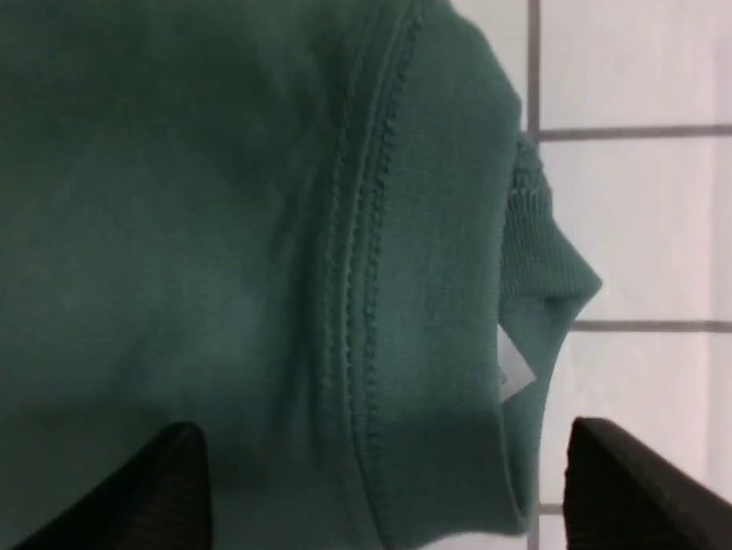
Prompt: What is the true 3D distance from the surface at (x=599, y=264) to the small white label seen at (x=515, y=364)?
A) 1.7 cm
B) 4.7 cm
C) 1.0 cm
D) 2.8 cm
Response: D) 2.8 cm

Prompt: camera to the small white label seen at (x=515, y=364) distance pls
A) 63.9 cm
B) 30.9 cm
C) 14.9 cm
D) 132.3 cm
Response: C) 14.9 cm

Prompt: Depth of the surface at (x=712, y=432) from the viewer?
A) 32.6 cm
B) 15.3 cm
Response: B) 15.3 cm

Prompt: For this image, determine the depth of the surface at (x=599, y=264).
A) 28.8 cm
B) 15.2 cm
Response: B) 15.2 cm

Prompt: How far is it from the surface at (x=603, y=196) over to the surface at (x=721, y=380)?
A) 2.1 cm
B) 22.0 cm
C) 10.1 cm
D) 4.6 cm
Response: D) 4.6 cm

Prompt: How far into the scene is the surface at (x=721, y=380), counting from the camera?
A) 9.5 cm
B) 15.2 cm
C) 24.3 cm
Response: B) 15.2 cm

